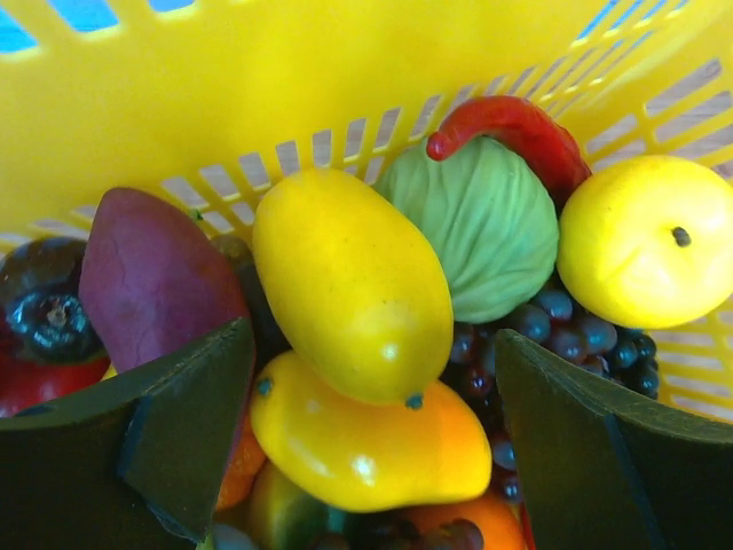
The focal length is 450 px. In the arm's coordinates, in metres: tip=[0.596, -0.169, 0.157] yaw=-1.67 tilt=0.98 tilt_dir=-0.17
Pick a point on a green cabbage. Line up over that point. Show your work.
Green cabbage: pixel (479, 205)
Going straight down, the gripper lands at: (371, 334)
Error right in the picture ≈ 0.047 m
Error up in the picture ≈ 0.053 m
Picture right, in the arm's axes = (cos(yaw), sin(yaw)) = (cos(-1.67), sin(-1.67)) = (-0.099, -0.995)
Picture up, in the arm's axes = (-sin(yaw), cos(yaw)) = (0.995, -0.099)
Move = error right × picture right + error up × picture up = 0.047 × (-0.099, -0.995) + 0.053 × (0.995, -0.099) = (0.048, -0.052) m
Target = tip + move = (0.596, -0.169) + (0.048, -0.052) = (0.644, -0.221) m
Length of the move = √(0.048² + (-0.052)²) = 0.071 m
Lined up before moving (within 0.02 m)? 0.071 ≥ 0.02, so no
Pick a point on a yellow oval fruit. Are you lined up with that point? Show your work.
Yellow oval fruit: pixel (352, 277)
Going straight down, the gripper lands at: (371, 334)
Error right in the picture ≈ -0.008 m
Error up in the picture ≈ 0.017 m
Picture right, in the arm's axes = (cos(yaw), sin(yaw)) = (cos(-1.67), sin(-1.67)) = (-0.099, -0.995)
Picture up, in the arm's axes = (-sin(yaw), cos(yaw)) = (0.995, -0.099)
Move = error right × picture right + error up × picture up = -0.008 × (-0.099, -0.995) + 0.017 × (0.995, -0.099) = (0.018, 0.006) m
Target = tip + move = (0.596, -0.169) + (0.018, 0.006) = (0.614, -0.163) m
Length of the move = √(0.018² + 0.006²) = 0.019 m
Lined up (within 0.02 m)? 0.019 < 0.02, so yes
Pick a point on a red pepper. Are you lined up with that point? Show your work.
Red pepper: pixel (507, 119)
Going straight down, the gripper lands at: (371, 334)
Error right in the picture ≈ 0.058 m
Error up in the picture ≈ 0.091 m
Picture right, in the arm's axes = (cos(yaw), sin(yaw)) = (cos(-1.67), sin(-1.67)) = (-0.099, -0.995)
Picture up, in the arm's axes = (-sin(yaw), cos(yaw)) = (0.995, -0.099)
Move = error right × picture right + error up × picture up = 0.058 × (-0.099, -0.995) + 0.091 × (0.995, -0.099) = (0.085, -0.067) m
Target = tip + move = (0.596, -0.169) + (0.085, -0.067) = (0.681, -0.236) m
Length of the move = √(0.085² + (-0.067)²) = 0.108 m
Lined up (within 0.02 m)? 0.108 ≥ 0.02, so no
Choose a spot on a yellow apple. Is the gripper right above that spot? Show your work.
Yellow apple: pixel (645, 257)
Going straight down, the gripper lands at: (371, 334)
Error right in the picture ≈ 0.116 m
Error up in the picture ≈ 0.034 m
Picture right, in the arm's axes = (cos(yaw), sin(yaw)) = (cos(-1.67), sin(-1.67)) = (-0.099, -0.995)
Picture up, in the arm's axes = (-sin(yaw), cos(yaw)) = (0.995, -0.099)
Move = error right × picture right + error up × picture up = 0.116 × (-0.099, -0.995) + 0.034 × (0.995, -0.099) = (0.022, -0.119) m
Target = tip + move = (0.596, -0.169) + (0.022, -0.119) = (0.618, -0.288) m
Length of the move = √(0.022² + (-0.119)²) = 0.121 m
Lined up (within 0.02 m)? 0.121 ≥ 0.02, so no
